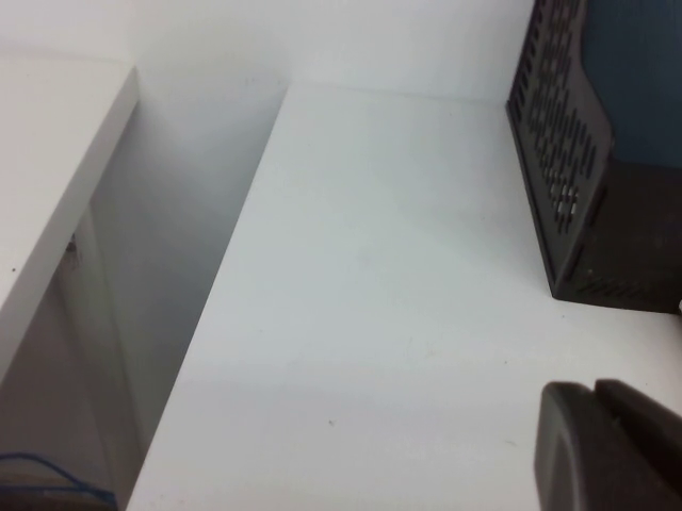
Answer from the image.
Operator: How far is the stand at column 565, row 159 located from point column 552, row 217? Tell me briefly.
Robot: Best guess: 0.037 metres.
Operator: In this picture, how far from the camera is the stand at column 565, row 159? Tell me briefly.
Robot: About 0.401 metres.
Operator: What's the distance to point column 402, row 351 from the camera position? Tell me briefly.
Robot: 0.340 metres or so.
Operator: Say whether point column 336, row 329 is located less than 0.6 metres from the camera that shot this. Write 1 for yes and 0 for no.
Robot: 1
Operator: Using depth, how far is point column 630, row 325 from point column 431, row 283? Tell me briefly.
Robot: It comes to 0.116 metres.
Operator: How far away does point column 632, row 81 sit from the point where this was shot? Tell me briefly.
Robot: Point column 632, row 81 sits about 0.420 metres away.
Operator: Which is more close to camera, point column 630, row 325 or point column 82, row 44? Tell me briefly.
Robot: Point column 630, row 325 is nearer.
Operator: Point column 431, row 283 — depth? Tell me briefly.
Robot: Approximately 0.387 metres.
